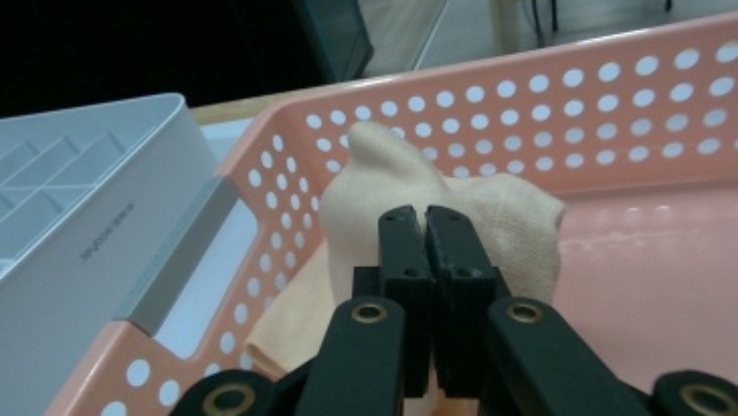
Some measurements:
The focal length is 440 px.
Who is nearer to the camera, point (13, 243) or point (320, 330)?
Point (320, 330) is nearer the lens.
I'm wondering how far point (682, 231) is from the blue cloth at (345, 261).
I can't find the blue cloth in this picture.
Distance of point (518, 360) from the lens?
5.9 centimetres from the camera.
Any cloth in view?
yep
